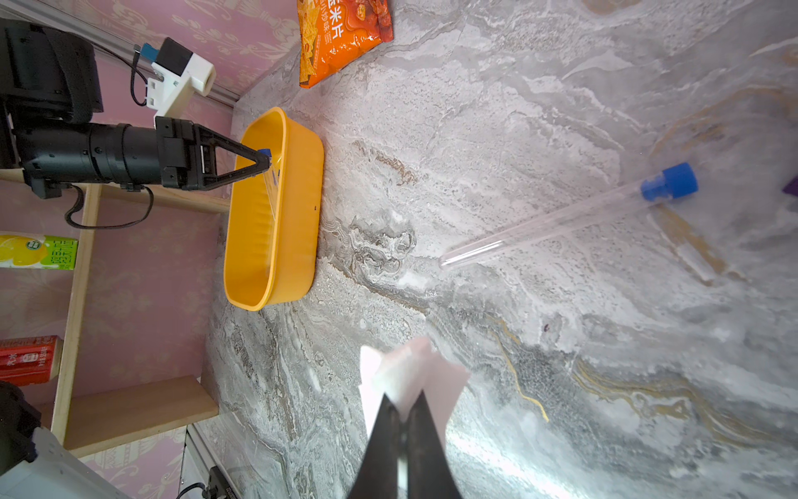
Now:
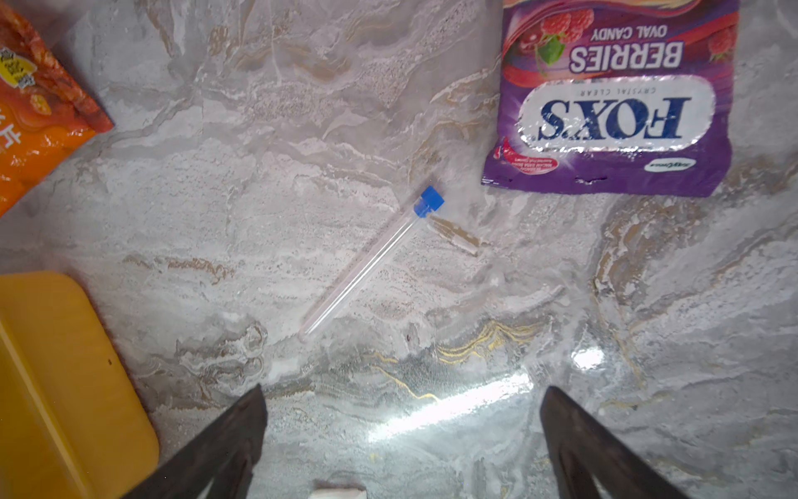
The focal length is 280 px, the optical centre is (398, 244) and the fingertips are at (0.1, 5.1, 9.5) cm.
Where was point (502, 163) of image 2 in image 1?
out of view
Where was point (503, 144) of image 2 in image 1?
out of view
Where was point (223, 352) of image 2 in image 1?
[378, 242]
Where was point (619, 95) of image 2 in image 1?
out of view
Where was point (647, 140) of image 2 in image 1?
out of view
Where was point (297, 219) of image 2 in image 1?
[492, 154]
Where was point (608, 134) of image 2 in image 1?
out of view
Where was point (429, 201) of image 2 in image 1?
[673, 181]
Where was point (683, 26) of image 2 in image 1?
out of view
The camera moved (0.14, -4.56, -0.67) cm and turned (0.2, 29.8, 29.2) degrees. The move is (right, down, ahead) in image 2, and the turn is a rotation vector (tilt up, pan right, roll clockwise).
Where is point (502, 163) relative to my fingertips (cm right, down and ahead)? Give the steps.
Same point in image 1: out of view, so can't triangulate
Depth by eye: about 18.0 cm
Right of the camera: about 6.6 cm
Down from the camera: about -4.9 cm
From the fingertips = (right, down, depth) - fingertips = (6.6, -4.9, 18.0) - (0.1, 5.1, 9.5) = (6.5, -10.0, 8.5) cm
Between the fingers? no
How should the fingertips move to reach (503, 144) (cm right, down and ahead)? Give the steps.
Same point in image 1: out of view, so can't triangulate
Depth by eye: about 17.1 cm
Right of the camera: about 6.4 cm
Down from the camera: about -5.7 cm
From the fingertips = (right, down, depth) - fingertips = (6.4, -5.7, 17.1) - (0.1, 5.1, 9.5) = (6.3, -10.8, 7.6) cm
Between the fingers? no
